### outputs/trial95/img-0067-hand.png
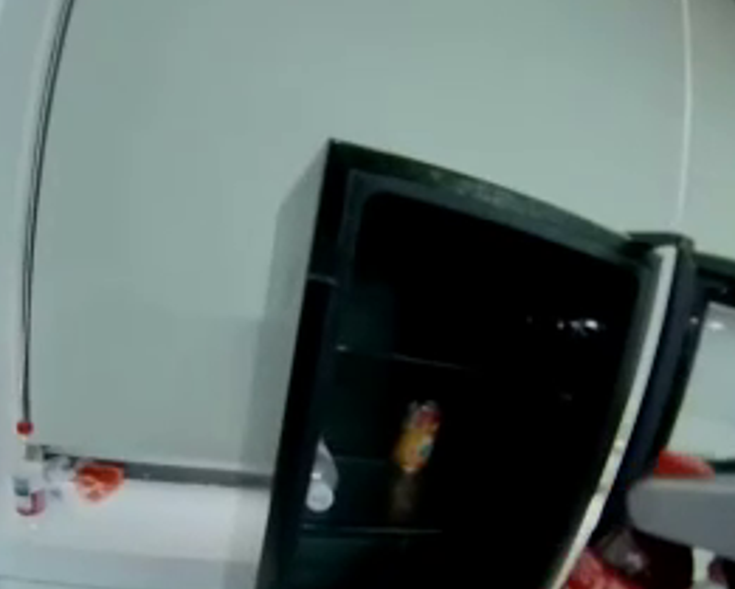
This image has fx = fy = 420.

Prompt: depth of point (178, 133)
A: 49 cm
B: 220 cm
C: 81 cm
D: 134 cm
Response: C

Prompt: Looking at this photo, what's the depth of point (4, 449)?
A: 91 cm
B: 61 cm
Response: B

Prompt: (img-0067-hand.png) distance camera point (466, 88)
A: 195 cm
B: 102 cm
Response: B

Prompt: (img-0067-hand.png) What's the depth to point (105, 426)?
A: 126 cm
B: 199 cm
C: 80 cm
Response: C

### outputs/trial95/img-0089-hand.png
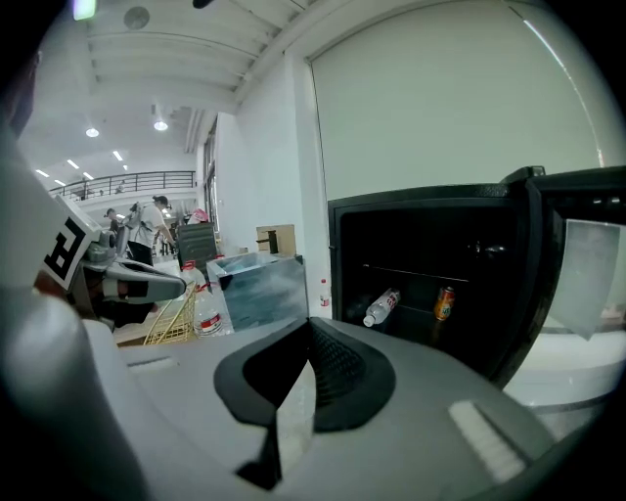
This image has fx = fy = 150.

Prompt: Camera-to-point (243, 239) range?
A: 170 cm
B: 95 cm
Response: A

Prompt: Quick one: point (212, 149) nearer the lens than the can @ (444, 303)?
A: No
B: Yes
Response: A

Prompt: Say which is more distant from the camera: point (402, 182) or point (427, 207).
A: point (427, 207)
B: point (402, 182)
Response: B

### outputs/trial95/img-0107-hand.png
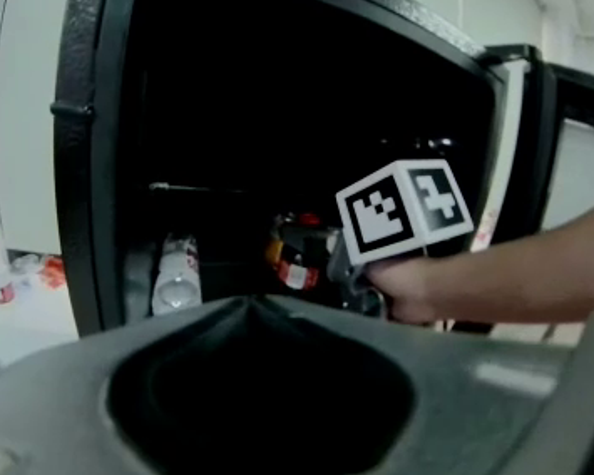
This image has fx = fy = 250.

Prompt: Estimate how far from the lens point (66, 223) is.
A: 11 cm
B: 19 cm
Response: A

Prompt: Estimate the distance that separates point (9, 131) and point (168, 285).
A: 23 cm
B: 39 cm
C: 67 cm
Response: C

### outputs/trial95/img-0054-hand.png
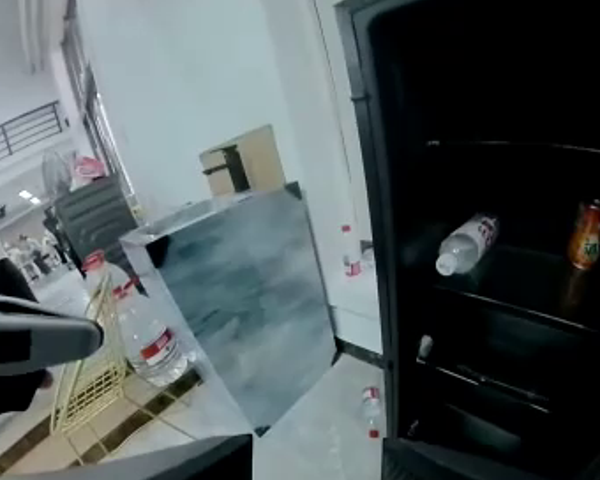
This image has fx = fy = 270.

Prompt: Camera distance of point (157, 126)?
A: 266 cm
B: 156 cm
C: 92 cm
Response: B

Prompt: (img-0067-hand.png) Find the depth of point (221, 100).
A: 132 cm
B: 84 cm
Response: B

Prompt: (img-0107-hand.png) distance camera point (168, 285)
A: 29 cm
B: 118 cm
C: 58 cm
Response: A

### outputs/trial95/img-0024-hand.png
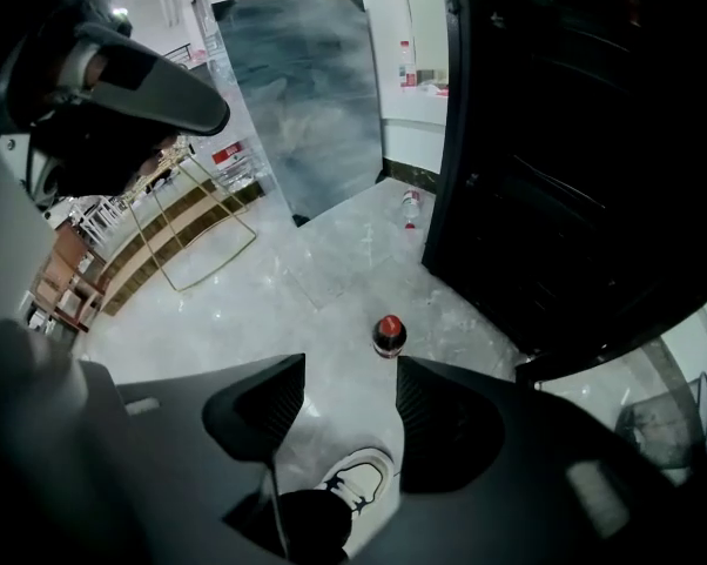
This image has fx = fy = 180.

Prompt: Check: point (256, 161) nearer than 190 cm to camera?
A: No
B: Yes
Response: B

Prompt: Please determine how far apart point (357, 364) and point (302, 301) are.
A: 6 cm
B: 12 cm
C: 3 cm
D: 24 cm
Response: D

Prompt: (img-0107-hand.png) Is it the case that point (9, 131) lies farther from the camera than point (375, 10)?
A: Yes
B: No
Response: A

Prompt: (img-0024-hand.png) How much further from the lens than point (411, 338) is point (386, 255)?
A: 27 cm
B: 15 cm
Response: B

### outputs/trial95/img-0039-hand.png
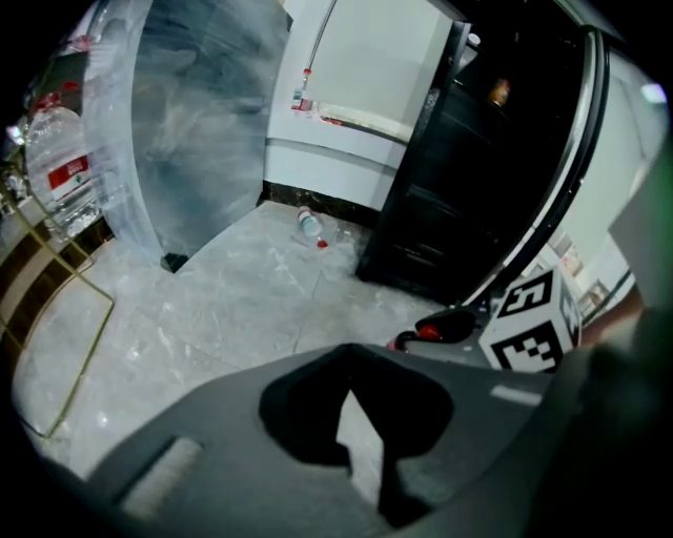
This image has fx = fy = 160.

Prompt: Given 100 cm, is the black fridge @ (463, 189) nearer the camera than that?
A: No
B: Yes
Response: B

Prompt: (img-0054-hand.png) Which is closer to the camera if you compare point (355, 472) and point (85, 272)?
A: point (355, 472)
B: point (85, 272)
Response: A

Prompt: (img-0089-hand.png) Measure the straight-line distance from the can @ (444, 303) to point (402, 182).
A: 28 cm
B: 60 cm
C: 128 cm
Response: B

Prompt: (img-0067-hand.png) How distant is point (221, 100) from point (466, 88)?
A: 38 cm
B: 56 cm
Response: B

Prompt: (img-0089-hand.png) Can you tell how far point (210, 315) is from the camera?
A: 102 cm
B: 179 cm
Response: A

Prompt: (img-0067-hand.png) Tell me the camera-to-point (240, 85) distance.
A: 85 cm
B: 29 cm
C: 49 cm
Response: A

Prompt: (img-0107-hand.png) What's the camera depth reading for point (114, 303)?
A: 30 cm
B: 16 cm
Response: B

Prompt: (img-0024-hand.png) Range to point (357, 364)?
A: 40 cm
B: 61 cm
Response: A

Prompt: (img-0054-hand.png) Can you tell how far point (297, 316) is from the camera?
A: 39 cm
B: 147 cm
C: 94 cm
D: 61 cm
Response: C

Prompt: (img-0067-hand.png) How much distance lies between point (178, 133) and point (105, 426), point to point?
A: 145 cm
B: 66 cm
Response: B

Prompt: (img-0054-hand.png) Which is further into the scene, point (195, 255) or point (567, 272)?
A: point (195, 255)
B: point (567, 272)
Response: A

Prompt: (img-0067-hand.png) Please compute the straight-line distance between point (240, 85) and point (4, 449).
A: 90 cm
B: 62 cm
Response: A

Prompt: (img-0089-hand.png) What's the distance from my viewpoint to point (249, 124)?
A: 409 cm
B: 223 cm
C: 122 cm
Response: C

